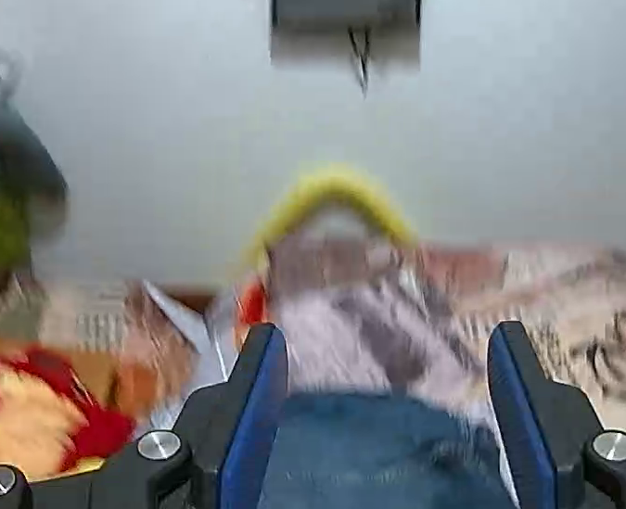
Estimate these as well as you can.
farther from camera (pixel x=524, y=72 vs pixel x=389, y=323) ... pixel x=524, y=72
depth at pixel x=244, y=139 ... 1.60 metres
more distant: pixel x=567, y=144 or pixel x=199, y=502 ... pixel x=567, y=144
